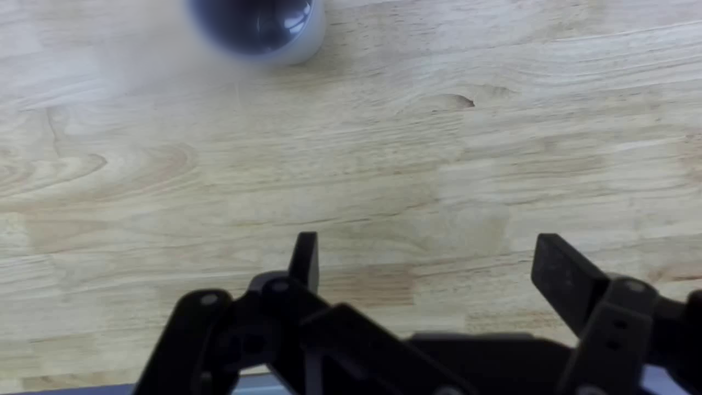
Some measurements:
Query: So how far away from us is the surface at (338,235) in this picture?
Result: The scene depth at the surface at (338,235) is 420 mm.
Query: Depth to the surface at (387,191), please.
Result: The scene depth at the surface at (387,191) is 406 mm.
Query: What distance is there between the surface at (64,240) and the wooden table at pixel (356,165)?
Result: The segment joining the surface at (64,240) and the wooden table at pixel (356,165) has a length of 327 mm.
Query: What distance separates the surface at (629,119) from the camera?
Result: In camera coordinates, the surface at (629,119) has a depth of 379 mm.
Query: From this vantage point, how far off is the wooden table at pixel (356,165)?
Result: Looking through the camera, the wooden table at pixel (356,165) is about 401 mm away.
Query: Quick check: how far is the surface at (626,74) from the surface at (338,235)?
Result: Between the surface at (626,74) and the surface at (338,235), the distance is 310 mm.
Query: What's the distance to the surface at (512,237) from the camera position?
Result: The scene depth at the surface at (512,237) is 413 mm.
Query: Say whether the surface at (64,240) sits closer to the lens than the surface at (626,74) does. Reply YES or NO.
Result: NO
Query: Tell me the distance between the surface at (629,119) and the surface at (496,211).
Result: The actual distance between the surface at (629,119) and the surface at (496,211) is close to 147 mm.
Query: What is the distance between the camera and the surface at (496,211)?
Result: Looking through the camera, the surface at (496,211) is about 407 mm away.
